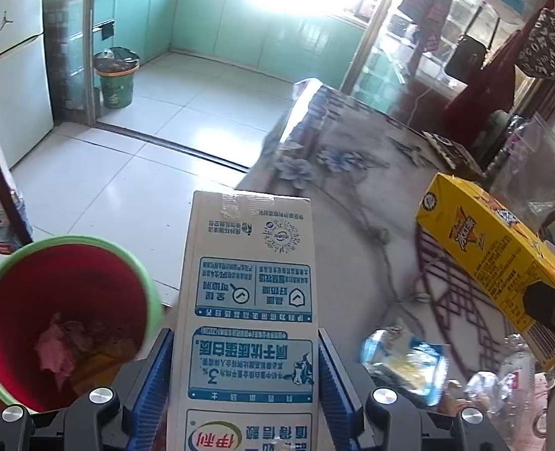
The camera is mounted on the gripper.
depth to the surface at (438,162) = 0.640 m
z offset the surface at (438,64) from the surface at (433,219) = 0.781 m
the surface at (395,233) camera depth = 0.414 m
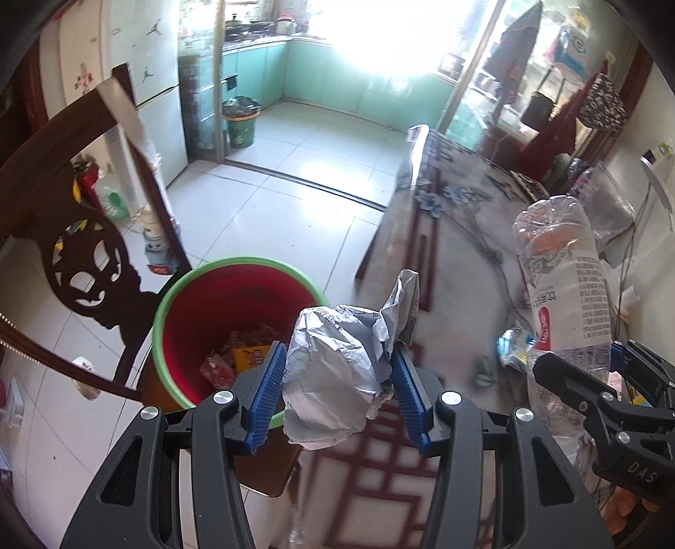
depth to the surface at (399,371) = 0.097 m
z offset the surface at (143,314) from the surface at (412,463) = 0.229 m
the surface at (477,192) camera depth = 0.473 m
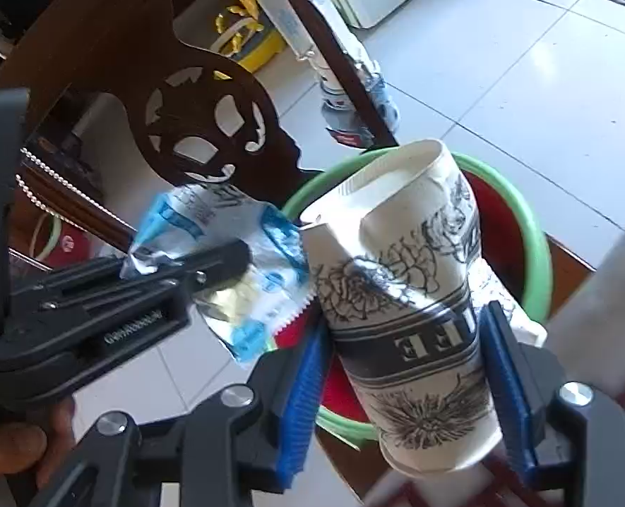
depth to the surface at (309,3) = 0.421 m
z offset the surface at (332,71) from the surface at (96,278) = 0.292 m
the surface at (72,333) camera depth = 0.119 m
